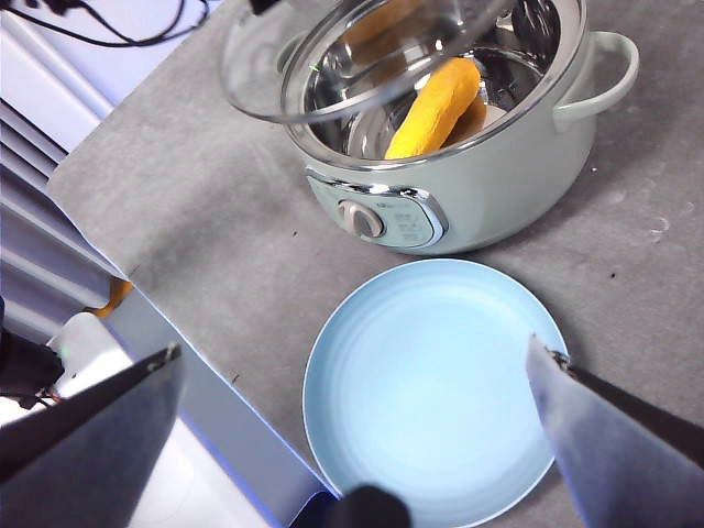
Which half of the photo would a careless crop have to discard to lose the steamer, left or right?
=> right
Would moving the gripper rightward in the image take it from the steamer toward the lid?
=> no
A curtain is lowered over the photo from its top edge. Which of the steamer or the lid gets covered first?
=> the lid
